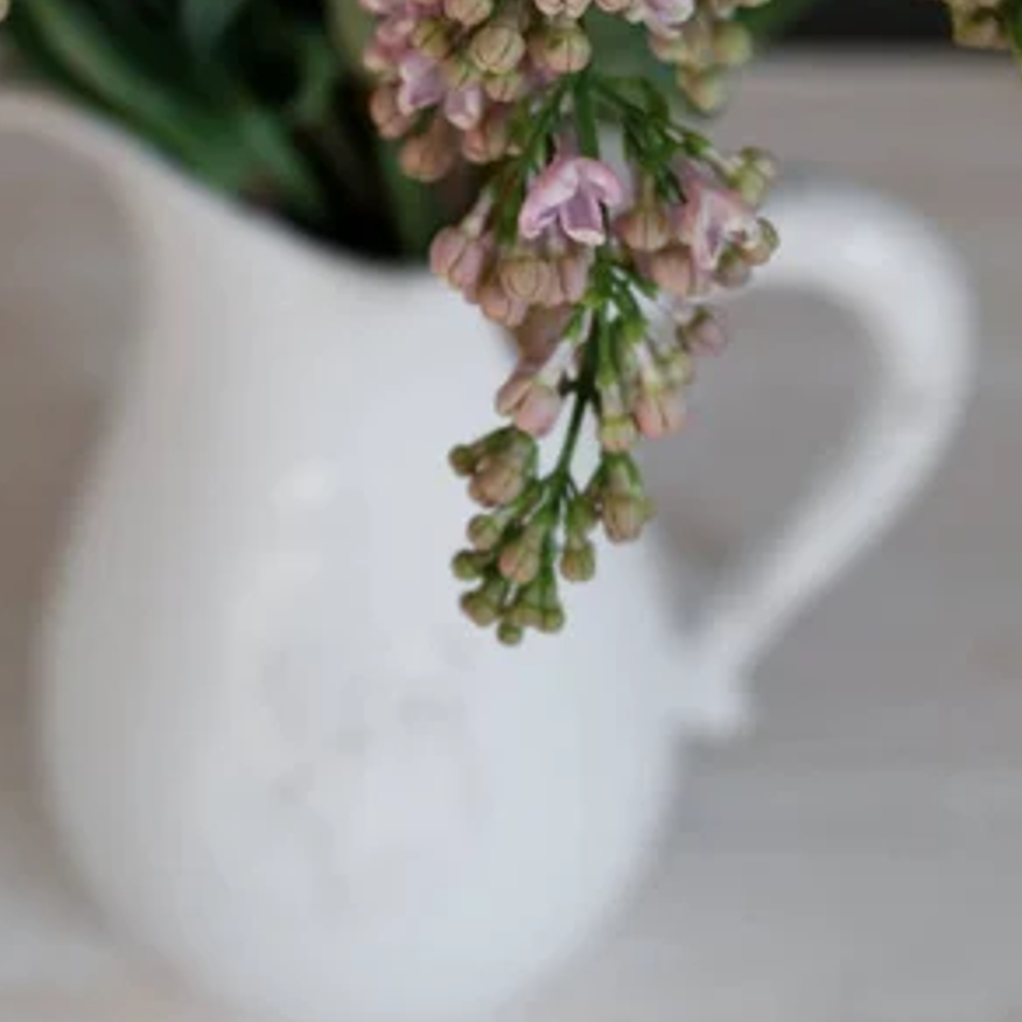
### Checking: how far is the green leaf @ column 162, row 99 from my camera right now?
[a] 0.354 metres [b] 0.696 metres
b

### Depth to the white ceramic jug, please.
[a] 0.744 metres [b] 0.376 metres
a

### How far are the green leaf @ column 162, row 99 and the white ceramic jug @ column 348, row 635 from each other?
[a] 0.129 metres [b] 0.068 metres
a

